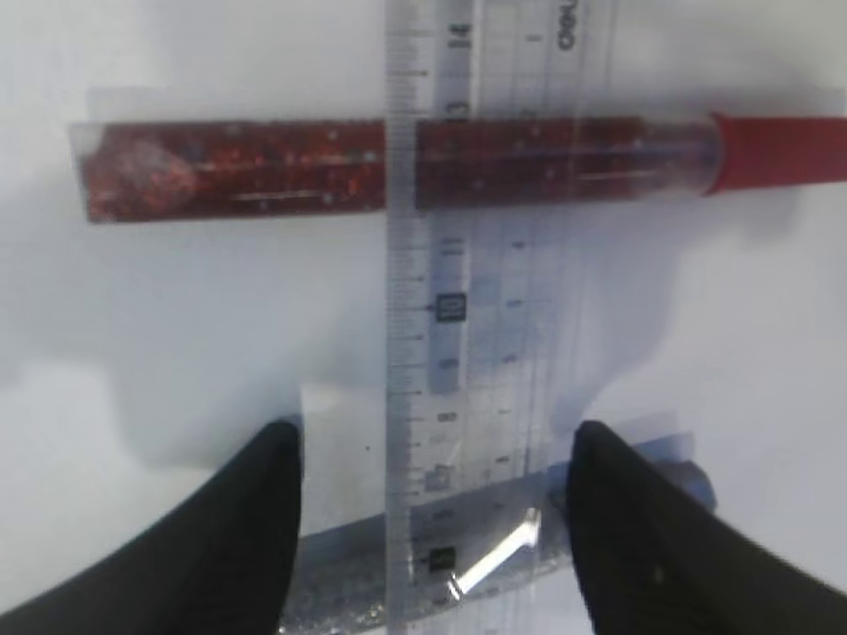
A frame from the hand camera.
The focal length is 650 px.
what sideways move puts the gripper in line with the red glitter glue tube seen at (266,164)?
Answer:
Left 25 mm
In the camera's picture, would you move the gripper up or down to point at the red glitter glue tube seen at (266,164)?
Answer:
Up
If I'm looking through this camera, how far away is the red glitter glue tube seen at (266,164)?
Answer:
94 mm
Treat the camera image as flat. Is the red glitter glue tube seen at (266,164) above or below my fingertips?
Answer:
Above
